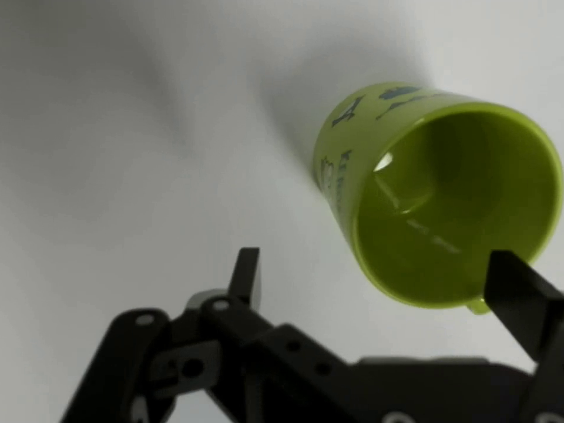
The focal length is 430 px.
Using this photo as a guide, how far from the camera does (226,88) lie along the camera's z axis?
226mm

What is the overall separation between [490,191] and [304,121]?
0.334ft

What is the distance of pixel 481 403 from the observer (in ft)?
0.273

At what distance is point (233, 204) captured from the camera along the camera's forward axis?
251 millimetres

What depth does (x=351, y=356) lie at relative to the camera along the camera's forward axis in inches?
11.99

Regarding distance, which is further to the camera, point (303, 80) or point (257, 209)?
point (257, 209)

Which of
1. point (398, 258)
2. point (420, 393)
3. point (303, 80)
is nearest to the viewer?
point (420, 393)

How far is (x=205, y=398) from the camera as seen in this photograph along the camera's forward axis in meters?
0.305

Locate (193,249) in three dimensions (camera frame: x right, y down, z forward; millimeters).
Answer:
(-53, 23, 260)

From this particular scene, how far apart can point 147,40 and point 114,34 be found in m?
0.015

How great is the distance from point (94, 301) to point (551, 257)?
0.299 meters

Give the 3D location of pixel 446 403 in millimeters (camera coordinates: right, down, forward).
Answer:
(32, 38, 83)

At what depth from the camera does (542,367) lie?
84mm

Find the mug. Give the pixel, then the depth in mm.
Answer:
(446,199), 231 mm

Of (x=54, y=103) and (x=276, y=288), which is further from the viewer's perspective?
(x=276, y=288)

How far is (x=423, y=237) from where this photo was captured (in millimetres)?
225

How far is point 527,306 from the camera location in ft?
0.429

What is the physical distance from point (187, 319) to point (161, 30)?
0.154m
